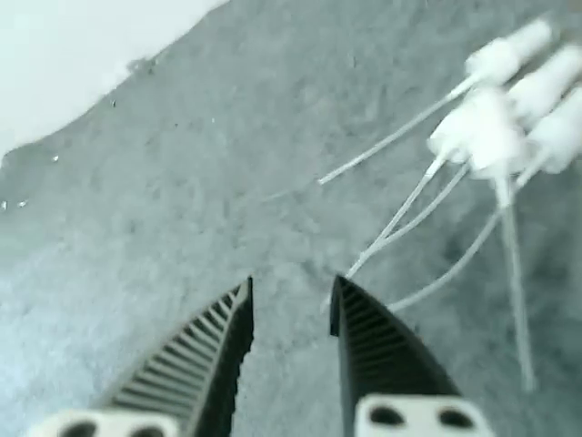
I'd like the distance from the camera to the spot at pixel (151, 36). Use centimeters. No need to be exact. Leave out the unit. 53
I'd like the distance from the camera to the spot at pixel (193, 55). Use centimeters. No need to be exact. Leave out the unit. 42
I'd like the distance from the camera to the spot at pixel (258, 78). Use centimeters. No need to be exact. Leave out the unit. 35
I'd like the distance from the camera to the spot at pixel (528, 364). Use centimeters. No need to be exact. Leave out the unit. 18
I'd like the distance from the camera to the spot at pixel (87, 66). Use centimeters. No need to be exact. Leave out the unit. 57
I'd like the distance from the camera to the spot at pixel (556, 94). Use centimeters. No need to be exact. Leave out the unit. 21
